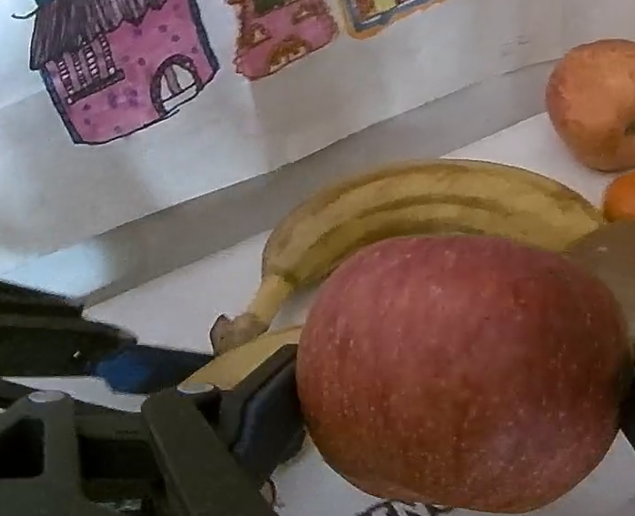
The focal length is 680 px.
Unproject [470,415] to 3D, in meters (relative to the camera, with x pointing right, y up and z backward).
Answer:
(0.023, -0.024, -0.100)

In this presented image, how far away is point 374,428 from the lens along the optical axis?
0.350ft

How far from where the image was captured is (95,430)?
0.089 m

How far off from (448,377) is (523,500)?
0.092 ft

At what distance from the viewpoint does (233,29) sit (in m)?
0.281

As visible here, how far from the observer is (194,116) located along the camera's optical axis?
296mm

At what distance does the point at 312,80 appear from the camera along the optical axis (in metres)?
0.307

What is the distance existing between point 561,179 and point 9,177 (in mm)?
260

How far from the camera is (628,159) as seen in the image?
0.296 metres

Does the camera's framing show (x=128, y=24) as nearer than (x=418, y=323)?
No

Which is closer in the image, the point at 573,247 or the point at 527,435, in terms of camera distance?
the point at 527,435

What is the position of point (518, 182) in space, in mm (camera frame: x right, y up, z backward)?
(85, 32, -278)

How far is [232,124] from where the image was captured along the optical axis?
0.303 metres

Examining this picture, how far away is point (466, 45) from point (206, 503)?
0.308m

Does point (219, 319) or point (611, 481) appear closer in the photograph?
point (611, 481)

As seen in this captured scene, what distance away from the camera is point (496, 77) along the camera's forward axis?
1.152 ft

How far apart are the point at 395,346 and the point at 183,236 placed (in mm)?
236

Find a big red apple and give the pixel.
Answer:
(464, 372)
